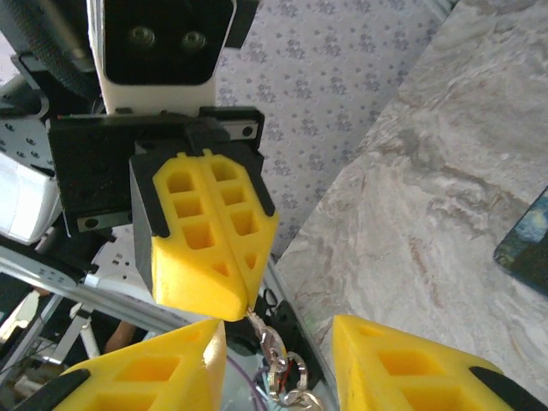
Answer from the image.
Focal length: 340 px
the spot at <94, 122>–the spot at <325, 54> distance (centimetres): 72.6
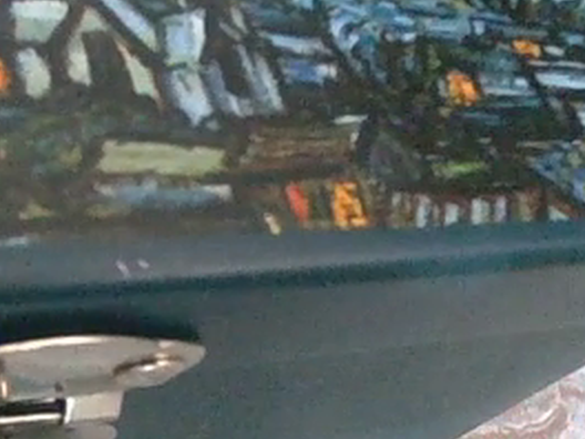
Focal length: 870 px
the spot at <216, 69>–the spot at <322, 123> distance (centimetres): 0.9
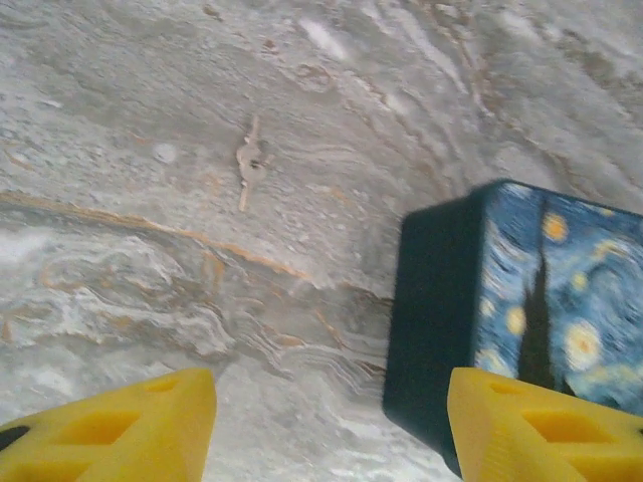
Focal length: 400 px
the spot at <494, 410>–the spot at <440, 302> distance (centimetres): 11.9
